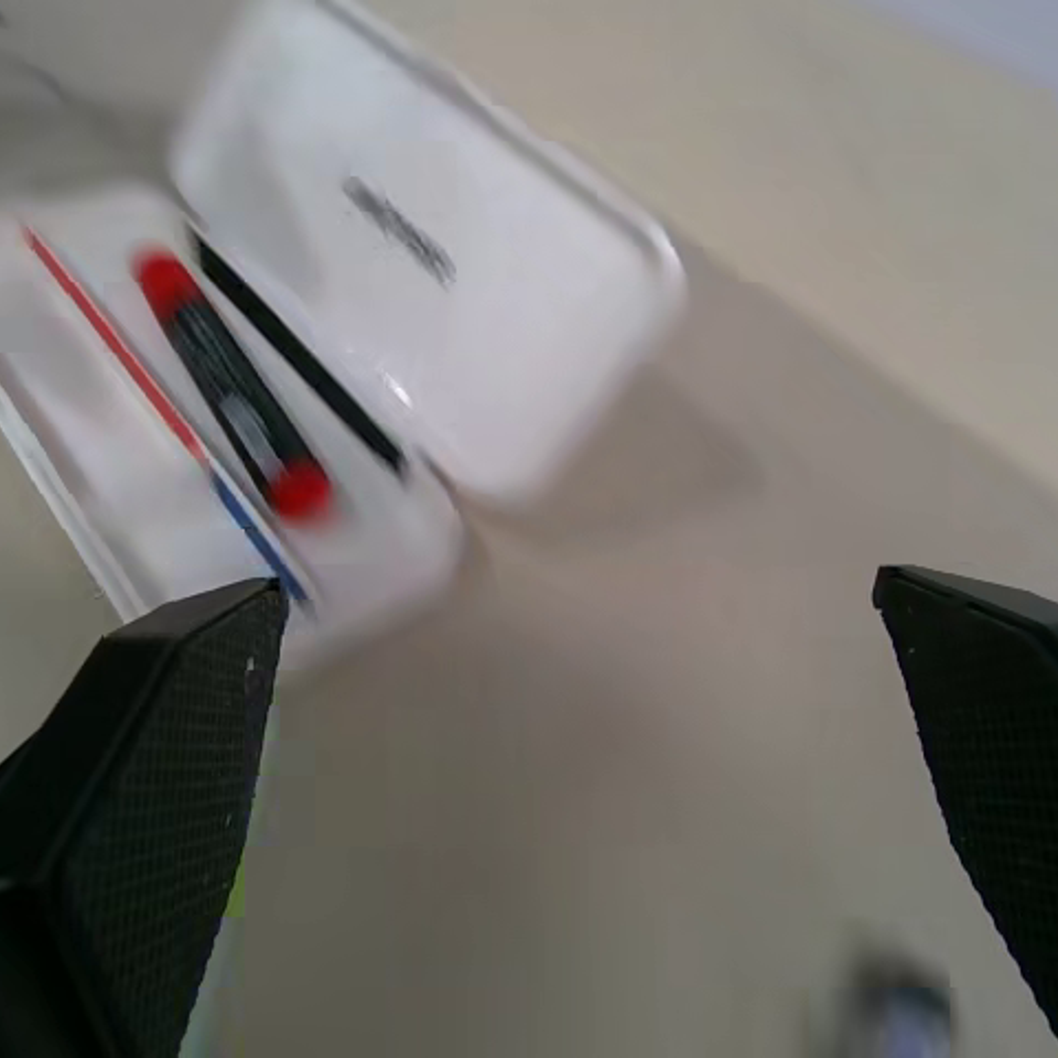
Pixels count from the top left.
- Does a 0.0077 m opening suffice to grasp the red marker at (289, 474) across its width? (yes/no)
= no
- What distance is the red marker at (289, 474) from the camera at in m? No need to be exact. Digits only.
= 0.25
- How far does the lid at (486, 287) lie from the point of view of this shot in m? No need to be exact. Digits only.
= 0.27
